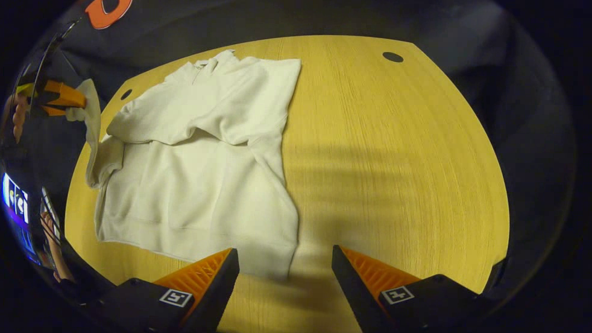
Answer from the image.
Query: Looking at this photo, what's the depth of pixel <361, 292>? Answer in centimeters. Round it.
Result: 9 centimeters
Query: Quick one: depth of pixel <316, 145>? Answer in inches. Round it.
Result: 11 inches
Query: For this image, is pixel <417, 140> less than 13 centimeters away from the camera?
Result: No
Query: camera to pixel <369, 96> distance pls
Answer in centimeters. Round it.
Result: 31 centimeters
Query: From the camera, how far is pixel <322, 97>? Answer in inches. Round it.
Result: 13 inches
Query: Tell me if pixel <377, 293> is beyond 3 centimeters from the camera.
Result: Yes
